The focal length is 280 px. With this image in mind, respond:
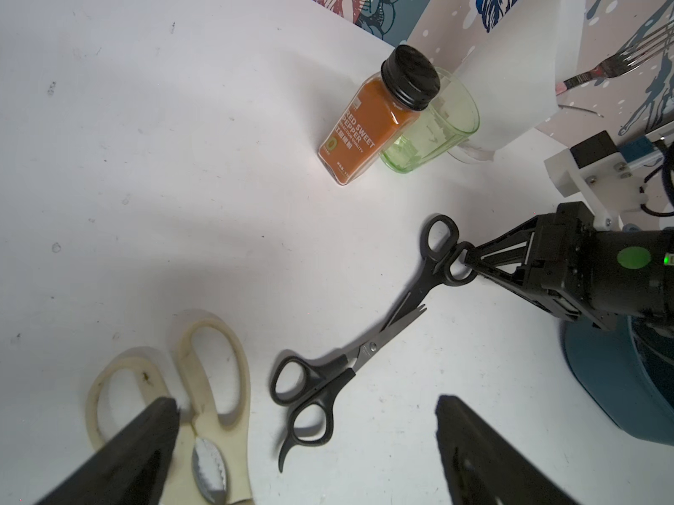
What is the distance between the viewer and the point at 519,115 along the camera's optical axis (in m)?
0.329

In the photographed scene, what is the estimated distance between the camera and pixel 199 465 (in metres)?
0.154

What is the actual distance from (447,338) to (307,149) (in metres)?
0.216

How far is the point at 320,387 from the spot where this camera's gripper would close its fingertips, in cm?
11.3

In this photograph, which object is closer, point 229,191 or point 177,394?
point 177,394

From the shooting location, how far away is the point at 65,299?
14.6 cm

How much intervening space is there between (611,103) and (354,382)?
74.4 centimetres

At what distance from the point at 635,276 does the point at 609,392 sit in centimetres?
21.8

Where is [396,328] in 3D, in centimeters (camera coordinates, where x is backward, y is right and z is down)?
(-25.6, 5.0, 6.2)

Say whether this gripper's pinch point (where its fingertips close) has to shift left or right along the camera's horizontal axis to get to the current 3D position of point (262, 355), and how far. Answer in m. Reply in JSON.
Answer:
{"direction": "left", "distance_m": 0.042}

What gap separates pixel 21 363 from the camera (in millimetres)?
129

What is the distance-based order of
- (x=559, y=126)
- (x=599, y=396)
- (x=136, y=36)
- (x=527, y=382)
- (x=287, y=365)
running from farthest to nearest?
(x=559, y=126)
(x=599, y=396)
(x=527, y=382)
(x=136, y=36)
(x=287, y=365)

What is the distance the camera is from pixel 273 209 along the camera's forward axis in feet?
0.763

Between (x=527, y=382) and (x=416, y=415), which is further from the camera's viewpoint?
(x=527, y=382)

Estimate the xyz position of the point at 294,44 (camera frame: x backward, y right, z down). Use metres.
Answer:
(-0.315, -0.049, -0.221)

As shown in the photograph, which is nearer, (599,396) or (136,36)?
(136,36)

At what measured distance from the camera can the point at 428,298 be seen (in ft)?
0.946

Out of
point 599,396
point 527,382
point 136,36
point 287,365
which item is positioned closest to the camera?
point 287,365

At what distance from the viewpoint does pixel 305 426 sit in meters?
0.192

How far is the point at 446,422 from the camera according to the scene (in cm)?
9.5

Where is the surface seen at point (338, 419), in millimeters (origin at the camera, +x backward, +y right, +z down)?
(-205, 0, 111)

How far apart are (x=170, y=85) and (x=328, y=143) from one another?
14.1 cm

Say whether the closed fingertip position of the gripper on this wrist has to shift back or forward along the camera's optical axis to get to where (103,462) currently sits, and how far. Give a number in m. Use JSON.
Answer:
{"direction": "back", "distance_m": 0.034}

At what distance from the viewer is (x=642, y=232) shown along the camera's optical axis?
215 mm

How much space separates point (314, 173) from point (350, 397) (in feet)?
0.599

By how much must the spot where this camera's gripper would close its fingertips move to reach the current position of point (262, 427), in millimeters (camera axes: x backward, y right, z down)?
(-82, -38, 55)
